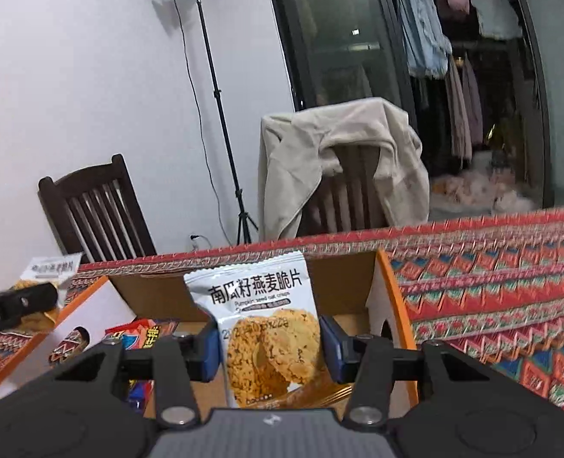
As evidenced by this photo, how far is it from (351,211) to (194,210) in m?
0.842

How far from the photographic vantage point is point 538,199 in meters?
2.101

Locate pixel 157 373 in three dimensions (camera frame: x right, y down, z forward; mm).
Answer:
(-30, 35, 68)

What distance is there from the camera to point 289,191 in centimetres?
103.3

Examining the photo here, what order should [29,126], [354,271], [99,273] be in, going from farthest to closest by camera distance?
1. [29,126]
2. [99,273]
3. [354,271]

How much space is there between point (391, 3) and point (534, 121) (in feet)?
7.273

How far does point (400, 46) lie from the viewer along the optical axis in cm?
155.4

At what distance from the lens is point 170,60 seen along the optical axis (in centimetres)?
146.2

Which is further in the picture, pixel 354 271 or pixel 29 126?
pixel 29 126

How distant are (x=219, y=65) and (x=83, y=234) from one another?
3.934 ft

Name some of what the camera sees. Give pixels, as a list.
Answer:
- box (385, 293)

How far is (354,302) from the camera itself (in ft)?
1.044

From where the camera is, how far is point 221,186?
1.756 m

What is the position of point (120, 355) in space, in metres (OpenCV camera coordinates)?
(-0.046, 0.035, 0.077)

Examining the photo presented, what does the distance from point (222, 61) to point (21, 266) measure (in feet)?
4.685

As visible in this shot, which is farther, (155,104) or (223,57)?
(223,57)

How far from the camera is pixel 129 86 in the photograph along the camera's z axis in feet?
3.760

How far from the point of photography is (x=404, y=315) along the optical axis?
193 millimetres
